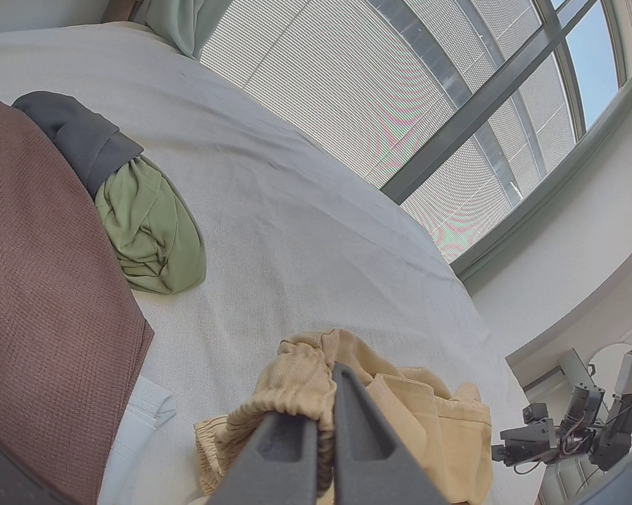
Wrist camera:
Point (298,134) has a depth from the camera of 928 mm.
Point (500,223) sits 1652 mm from the camera.
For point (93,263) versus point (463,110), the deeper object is point (463,110).
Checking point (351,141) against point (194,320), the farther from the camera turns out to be point (351,141).
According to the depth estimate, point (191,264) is 211 mm from the camera.
